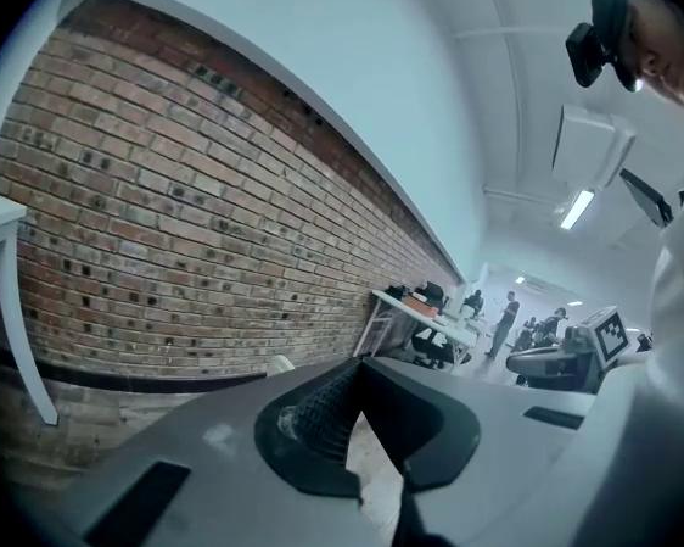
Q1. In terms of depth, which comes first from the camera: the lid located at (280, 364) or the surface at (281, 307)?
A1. the lid located at (280, 364)

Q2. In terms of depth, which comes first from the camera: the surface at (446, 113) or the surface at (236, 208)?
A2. the surface at (236, 208)

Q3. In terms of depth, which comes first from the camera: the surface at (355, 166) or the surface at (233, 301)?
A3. the surface at (233, 301)

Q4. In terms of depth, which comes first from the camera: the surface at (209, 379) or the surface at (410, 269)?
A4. the surface at (209, 379)

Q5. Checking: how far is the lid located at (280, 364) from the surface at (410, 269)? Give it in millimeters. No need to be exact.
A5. about 1585 mm

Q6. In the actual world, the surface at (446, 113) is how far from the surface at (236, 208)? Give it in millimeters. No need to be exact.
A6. about 1617 mm

